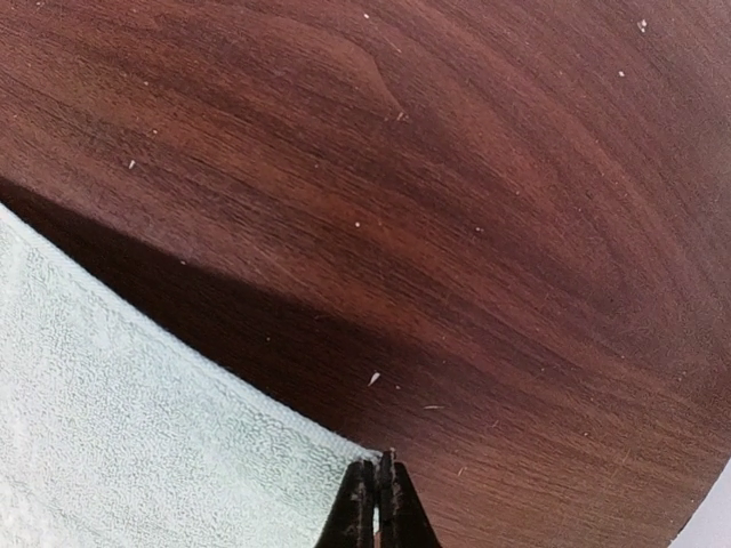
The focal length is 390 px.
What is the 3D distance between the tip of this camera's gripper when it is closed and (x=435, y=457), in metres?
0.044

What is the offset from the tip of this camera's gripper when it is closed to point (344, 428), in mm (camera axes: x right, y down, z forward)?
(-11, -1, 32)

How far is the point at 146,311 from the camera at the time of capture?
11.3 cm

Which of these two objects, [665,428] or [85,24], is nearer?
[85,24]

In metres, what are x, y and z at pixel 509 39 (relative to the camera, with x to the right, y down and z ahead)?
(0.049, -0.082, 0.114)

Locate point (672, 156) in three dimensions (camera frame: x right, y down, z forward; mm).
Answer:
(129, -49, 126)

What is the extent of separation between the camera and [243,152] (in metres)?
0.111

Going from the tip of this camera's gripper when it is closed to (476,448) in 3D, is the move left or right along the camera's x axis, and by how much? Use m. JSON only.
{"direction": "right", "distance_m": 0.037}

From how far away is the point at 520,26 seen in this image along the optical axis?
11.4 centimetres

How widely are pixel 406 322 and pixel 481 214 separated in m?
0.042

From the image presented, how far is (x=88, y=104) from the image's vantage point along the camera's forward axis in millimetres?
102

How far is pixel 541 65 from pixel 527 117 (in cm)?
2.3

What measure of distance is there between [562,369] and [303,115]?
0.415 ft

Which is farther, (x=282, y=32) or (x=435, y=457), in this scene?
(x=435, y=457)

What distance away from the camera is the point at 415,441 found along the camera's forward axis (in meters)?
0.127

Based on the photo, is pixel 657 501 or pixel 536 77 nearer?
pixel 536 77

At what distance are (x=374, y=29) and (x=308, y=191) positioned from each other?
0.193 feet

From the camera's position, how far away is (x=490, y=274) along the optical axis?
0.123 m

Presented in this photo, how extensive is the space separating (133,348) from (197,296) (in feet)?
0.099

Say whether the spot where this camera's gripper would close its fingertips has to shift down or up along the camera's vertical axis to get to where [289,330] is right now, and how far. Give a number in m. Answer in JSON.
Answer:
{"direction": "up", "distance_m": 0.036}

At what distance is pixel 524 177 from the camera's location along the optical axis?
4.73 inches

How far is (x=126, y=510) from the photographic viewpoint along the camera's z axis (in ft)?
0.388

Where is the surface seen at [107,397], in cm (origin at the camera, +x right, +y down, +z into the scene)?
(-9.4, 4.5, 11.2)

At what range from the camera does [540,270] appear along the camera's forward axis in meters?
0.124

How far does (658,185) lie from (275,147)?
0.148 m
